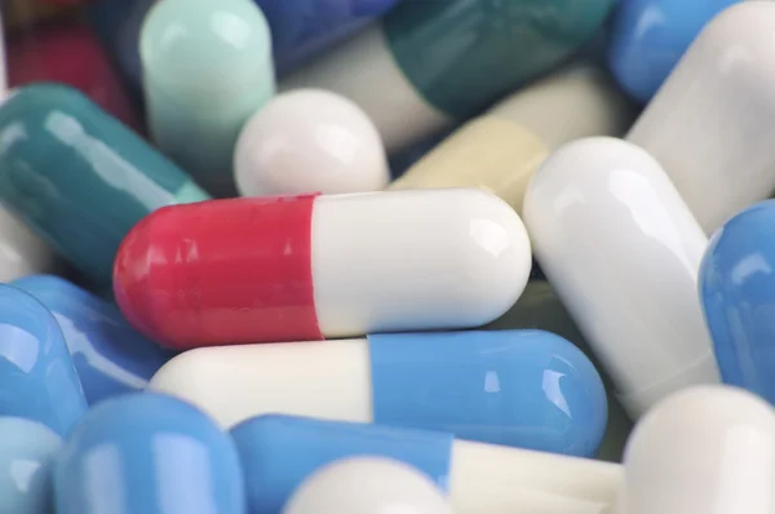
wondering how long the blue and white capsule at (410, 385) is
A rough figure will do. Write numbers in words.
two centimetres
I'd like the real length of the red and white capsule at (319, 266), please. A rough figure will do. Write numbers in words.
two centimetres
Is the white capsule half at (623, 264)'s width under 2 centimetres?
yes
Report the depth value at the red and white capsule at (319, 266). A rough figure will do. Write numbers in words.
seven centimetres
